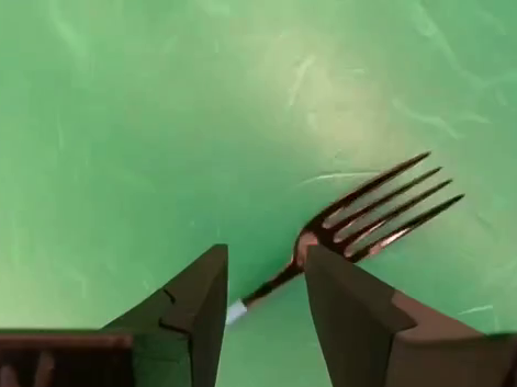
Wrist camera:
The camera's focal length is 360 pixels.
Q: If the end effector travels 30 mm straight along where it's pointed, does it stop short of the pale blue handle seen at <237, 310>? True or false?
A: false
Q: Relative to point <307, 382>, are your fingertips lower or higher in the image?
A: higher
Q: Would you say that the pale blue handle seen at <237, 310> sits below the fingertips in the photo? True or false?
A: true
